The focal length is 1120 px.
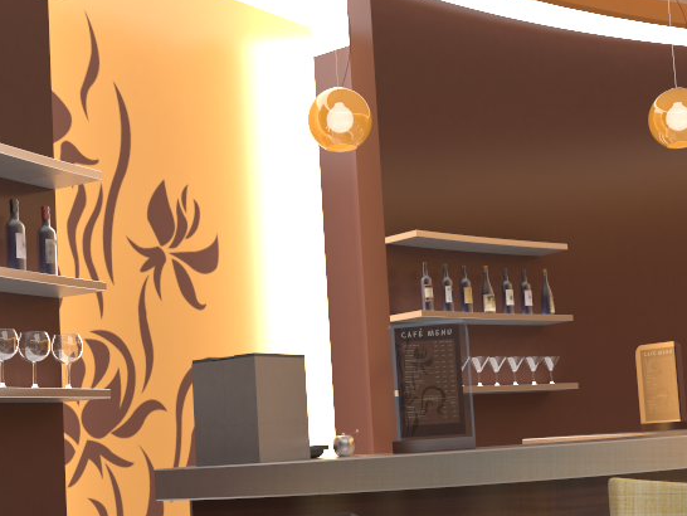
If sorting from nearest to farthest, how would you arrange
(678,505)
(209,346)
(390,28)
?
(678,505)
(209,346)
(390,28)

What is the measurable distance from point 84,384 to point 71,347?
4.13 ft

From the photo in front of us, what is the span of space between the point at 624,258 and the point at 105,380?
3623 millimetres

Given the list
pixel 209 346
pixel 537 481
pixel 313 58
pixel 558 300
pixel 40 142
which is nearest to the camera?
pixel 537 481

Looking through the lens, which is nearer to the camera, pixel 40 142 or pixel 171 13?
pixel 40 142

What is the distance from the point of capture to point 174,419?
234 inches

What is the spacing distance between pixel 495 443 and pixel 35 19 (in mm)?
3563

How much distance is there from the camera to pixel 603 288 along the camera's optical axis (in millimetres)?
7320

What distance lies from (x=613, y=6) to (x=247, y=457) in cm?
504

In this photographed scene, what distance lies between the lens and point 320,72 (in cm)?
781

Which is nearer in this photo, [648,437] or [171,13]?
[648,437]

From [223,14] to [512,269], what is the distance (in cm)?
232

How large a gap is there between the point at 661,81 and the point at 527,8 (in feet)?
3.93

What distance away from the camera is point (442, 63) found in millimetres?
6877

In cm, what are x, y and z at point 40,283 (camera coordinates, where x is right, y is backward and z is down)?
(-111, -419, 10)

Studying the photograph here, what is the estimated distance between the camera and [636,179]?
7604 mm

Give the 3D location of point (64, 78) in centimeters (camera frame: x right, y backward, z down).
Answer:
(-139, -577, -89)

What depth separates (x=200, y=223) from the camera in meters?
6.32

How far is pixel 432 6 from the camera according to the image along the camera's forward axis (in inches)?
272

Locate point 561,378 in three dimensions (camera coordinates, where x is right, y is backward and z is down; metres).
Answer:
(1.39, -7.03, 0.77)

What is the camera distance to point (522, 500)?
3.19 m

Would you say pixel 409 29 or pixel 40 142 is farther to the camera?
pixel 409 29

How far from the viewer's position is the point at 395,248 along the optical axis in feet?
20.9
